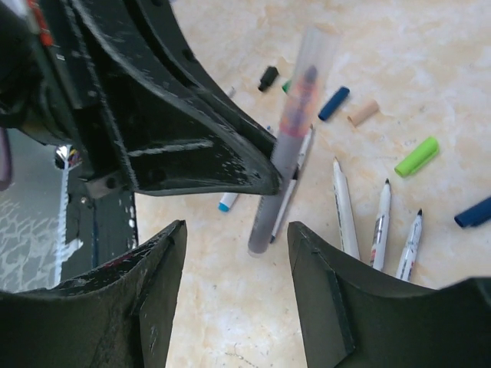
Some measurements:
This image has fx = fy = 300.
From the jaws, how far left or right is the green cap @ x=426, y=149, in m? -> Looks like 0.161 m to the right.
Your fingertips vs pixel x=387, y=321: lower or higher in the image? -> In the image, the fingertips appear higher than pixel x=387, y=321.
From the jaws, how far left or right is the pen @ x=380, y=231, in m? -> Looks like 0.116 m to the right.
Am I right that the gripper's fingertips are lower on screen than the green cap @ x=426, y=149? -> Yes.
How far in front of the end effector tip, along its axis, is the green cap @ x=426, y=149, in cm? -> About 11.0 cm along the axis.
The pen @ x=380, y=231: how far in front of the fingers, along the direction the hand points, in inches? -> Around 1.9 in to go.
